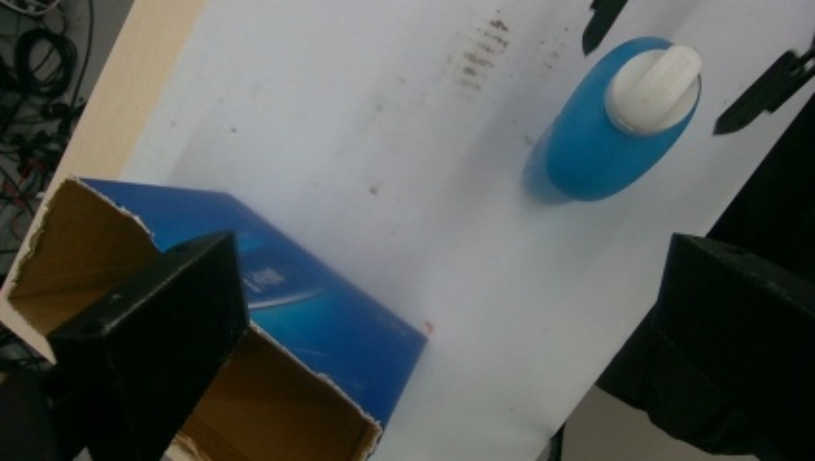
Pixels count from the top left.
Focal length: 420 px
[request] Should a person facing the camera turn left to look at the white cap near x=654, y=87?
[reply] Yes
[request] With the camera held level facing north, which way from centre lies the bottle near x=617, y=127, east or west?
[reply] East
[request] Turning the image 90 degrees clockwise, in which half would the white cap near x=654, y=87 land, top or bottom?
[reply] Bottom
